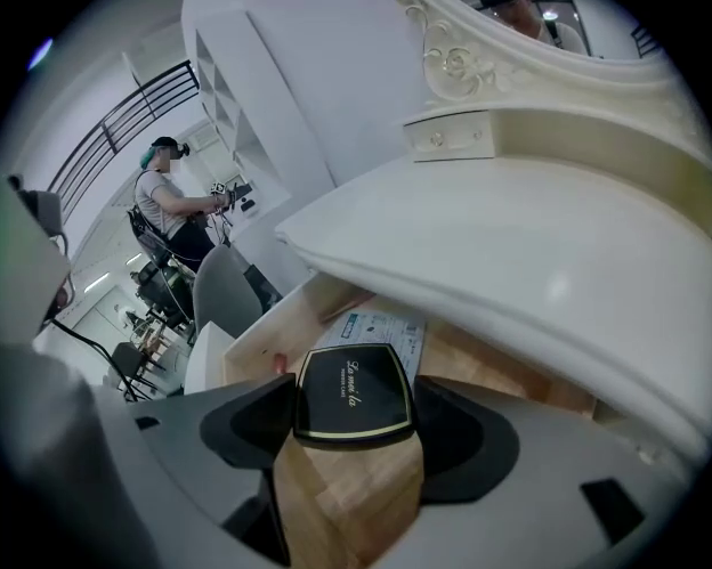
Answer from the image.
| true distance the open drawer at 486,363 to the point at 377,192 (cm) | 26.4 |
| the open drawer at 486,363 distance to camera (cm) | 14.9 |
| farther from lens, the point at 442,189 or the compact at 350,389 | point at 442,189 |
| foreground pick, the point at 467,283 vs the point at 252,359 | point at 467,283 |
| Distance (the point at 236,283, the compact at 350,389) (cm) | 50.0 |
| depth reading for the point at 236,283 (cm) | 44.7 |
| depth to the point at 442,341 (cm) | 18.9 |
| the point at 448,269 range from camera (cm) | 8.4 |
